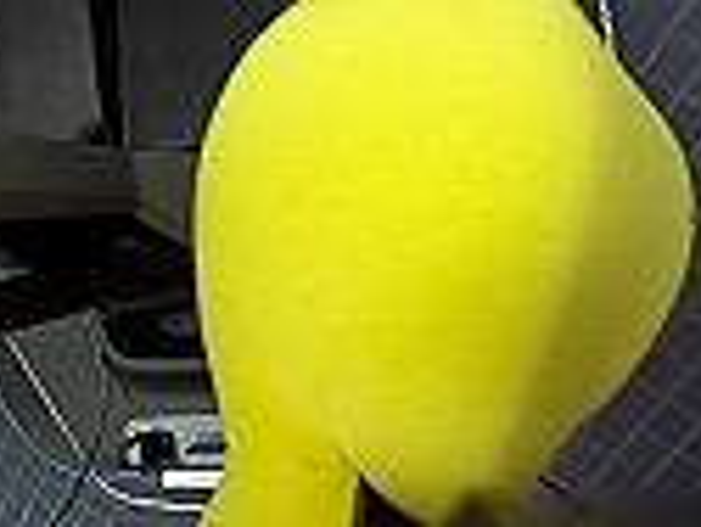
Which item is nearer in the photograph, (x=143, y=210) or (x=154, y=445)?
(x=143, y=210)

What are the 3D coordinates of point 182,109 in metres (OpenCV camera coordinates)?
(-0.158, -0.145, 0.452)

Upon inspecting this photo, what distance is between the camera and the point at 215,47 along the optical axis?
1.450ft

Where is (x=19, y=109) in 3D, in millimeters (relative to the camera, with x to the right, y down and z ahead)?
(-315, -147, 448)

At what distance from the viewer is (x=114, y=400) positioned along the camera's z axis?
44.6 cm

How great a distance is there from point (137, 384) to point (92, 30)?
12.71 inches

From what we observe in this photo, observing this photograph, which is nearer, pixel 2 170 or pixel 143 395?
pixel 2 170

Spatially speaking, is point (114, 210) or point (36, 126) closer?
point (114, 210)

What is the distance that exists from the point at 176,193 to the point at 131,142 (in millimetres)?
262

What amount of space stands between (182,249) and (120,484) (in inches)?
12.27

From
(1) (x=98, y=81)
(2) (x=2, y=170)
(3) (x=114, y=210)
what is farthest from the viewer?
(1) (x=98, y=81)

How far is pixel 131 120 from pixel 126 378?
24.5 centimetres

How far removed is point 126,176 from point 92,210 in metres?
0.03

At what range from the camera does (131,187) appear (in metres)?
0.23

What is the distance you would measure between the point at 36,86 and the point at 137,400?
307 mm

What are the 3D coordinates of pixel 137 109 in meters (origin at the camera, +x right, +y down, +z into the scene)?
(-0.204, -0.147, 0.457)

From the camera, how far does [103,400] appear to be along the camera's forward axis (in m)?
0.45

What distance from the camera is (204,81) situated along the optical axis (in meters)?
0.45

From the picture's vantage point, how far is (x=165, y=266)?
9.99 inches

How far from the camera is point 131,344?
428 millimetres

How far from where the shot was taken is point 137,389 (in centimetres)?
43.6

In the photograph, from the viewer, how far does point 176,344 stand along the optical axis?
433 millimetres

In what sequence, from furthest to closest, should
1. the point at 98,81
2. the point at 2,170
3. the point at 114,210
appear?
the point at 98,81, the point at 114,210, the point at 2,170
